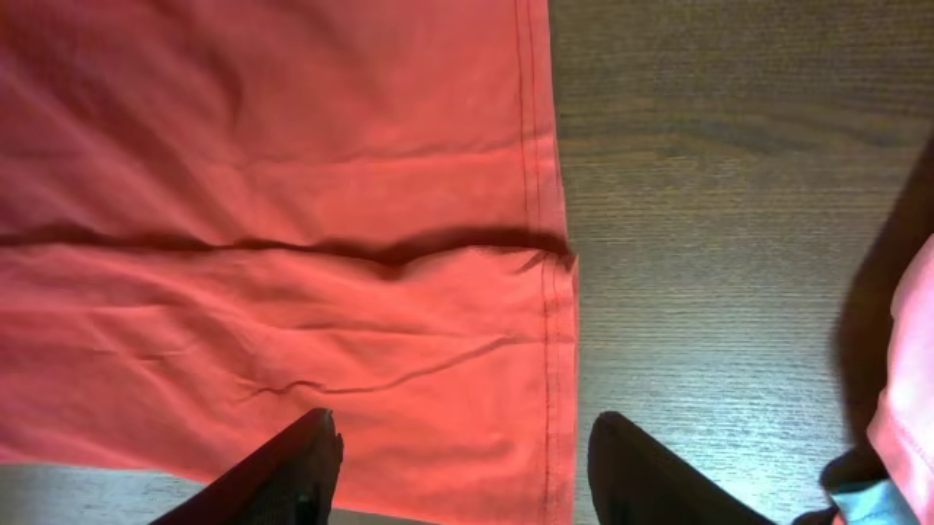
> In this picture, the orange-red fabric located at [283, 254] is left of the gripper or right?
Left
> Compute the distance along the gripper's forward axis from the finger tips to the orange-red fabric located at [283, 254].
15.9 centimetres
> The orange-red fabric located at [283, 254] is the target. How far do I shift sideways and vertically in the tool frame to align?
Left 9.7 centimetres, down 3.1 centimetres
